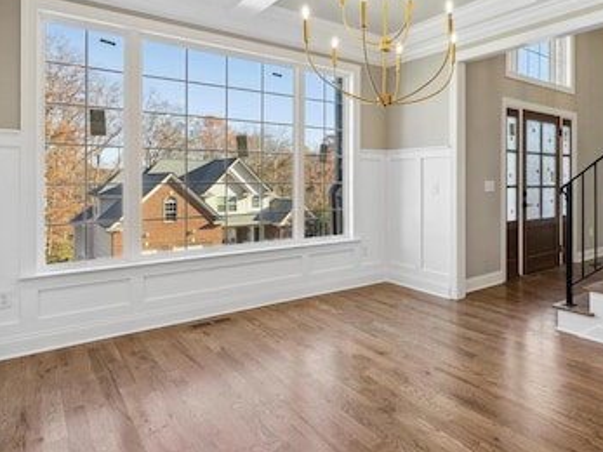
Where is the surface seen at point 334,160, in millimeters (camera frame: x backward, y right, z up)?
(-4934, 408, 738)

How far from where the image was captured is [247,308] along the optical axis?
4.38 m

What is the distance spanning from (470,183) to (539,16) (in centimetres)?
184

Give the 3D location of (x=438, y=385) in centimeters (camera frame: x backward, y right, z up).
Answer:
(-258, 82, -92)

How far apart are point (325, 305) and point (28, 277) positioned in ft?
7.37

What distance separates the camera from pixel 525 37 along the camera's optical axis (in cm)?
334

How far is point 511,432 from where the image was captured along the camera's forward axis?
204 cm

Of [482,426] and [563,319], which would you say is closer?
[482,426]

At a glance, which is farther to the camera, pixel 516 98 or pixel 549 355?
pixel 516 98

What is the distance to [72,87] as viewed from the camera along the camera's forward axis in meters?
3.72

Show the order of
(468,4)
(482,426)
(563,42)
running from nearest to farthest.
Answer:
(482,426) < (468,4) < (563,42)

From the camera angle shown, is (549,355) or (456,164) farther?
(456,164)

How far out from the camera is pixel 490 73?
460cm

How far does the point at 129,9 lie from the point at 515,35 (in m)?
3.16

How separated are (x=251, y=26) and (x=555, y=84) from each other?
402cm

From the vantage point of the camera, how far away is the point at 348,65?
15.5ft

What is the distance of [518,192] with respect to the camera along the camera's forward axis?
5072mm

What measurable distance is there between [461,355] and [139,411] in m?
1.92

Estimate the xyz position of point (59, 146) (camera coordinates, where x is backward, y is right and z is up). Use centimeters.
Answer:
(-372, -170, 61)

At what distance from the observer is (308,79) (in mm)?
4662

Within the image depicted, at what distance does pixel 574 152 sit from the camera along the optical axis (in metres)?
5.58

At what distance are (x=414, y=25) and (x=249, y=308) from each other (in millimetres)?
3248

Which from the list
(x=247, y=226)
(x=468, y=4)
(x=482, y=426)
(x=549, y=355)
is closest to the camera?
(x=482, y=426)
